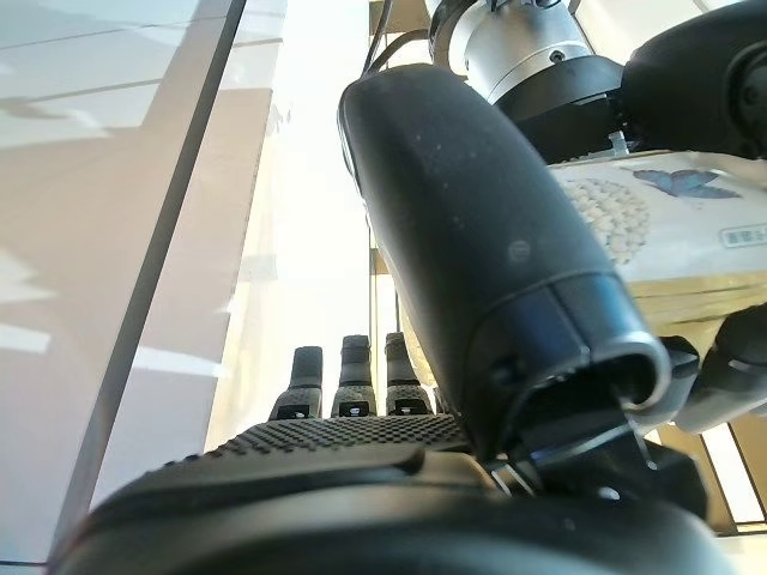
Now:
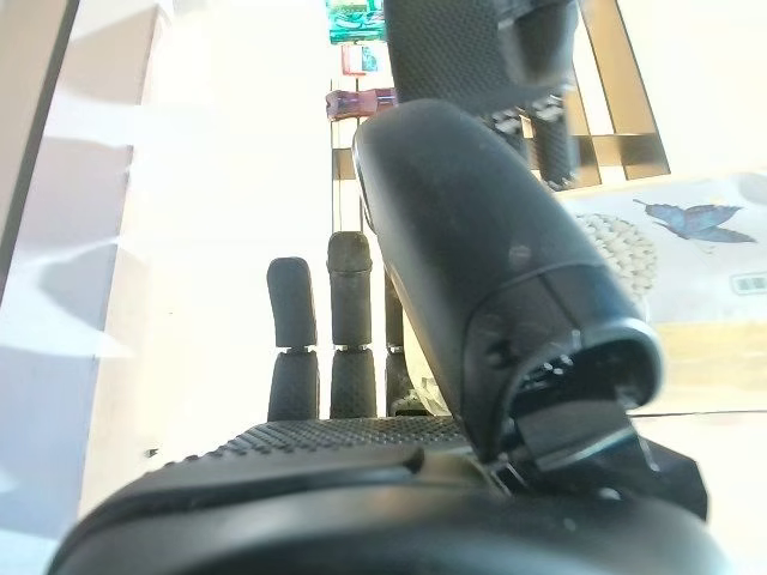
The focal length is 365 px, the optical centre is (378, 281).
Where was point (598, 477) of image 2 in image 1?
on the gripper
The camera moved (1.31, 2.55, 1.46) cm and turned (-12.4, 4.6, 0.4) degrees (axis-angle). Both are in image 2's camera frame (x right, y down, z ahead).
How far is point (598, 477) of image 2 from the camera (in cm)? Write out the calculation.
Match in image 1: it moves with the camera, so can't triangulate
Depth ≈ 4.7 cm
